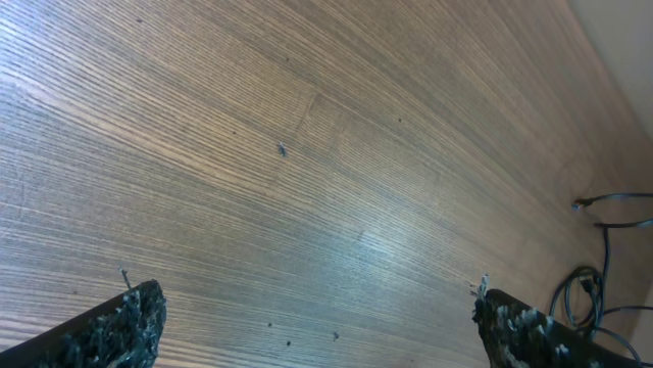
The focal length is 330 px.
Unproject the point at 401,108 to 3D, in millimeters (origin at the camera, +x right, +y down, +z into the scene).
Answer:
(72, -73, 319)

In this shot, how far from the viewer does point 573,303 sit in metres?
0.571

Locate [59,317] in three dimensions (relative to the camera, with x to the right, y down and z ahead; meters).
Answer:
(-0.172, 0.085, 0.211)

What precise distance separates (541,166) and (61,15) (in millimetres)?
525

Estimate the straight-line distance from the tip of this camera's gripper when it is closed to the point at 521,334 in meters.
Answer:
0.050

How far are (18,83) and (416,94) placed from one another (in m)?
0.299

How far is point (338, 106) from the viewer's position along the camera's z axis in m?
0.285

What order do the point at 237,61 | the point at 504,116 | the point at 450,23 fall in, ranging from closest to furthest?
the point at 237,61 → the point at 450,23 → the point at 504,116

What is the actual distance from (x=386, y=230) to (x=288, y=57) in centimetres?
18.6

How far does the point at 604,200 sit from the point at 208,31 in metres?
0.669

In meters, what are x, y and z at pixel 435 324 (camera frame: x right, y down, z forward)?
(0.130, 0.167, 0.396)

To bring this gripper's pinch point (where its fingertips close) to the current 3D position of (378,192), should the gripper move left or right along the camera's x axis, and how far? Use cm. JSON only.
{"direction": "right", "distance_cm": 5.0}

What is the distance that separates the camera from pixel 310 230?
0.291 metres

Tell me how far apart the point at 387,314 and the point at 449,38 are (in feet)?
0.965

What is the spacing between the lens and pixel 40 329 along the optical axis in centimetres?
20.7

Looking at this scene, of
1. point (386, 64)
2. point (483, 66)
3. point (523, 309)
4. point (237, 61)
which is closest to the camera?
point (523, 309)

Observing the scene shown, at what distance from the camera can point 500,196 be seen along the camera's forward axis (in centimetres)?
41.8

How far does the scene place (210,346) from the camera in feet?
0.864

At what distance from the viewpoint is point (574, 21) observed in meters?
0.437

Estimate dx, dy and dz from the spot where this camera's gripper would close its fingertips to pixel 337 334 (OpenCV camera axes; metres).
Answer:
(0.011, 0.113, 0.229)

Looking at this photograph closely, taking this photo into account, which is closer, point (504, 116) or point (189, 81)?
point (189, 81)

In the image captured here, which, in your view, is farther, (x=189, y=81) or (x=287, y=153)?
(x=287, y=153)

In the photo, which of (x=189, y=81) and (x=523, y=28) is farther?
(x=523, y=28)

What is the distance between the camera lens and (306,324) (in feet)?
1.000

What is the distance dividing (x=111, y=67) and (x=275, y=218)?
0.500 feet

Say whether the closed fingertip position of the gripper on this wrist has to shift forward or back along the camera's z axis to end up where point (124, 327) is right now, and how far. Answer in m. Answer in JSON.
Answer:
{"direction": "back", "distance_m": 0.019}

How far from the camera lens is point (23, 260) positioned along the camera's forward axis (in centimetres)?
19.8
